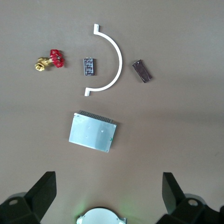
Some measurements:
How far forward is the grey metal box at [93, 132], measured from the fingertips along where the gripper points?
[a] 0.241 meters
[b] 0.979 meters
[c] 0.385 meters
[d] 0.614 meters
c
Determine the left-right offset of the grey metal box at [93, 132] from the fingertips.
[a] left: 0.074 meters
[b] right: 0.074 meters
a
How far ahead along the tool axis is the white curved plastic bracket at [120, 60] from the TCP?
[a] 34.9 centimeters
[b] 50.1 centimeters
a
